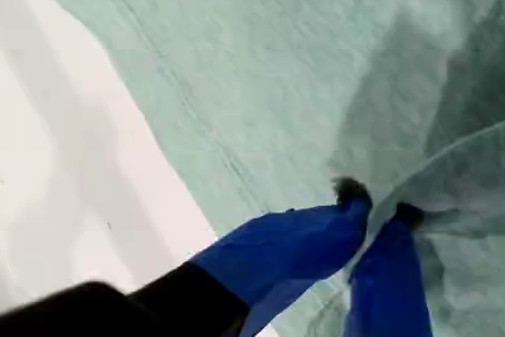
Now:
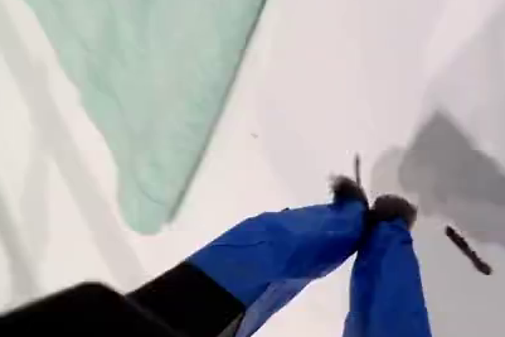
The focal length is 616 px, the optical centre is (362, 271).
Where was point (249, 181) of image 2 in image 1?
out of view
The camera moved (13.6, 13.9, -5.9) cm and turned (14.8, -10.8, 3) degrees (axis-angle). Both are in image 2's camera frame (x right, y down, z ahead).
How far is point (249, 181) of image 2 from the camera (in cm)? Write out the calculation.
Match in image 1: out of view, so can't triangulate
Depth ≈ 22.2 cm
